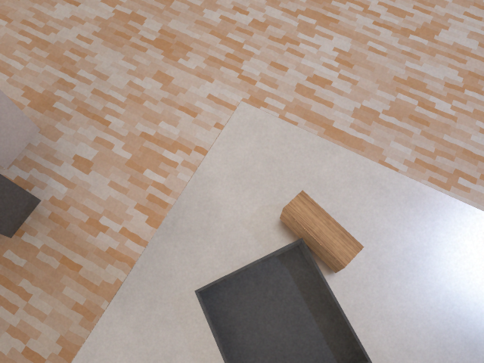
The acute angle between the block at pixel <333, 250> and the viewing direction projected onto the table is 43°.
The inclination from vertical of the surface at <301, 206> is 90°.
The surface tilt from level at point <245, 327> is 0°.
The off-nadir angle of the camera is 22°.
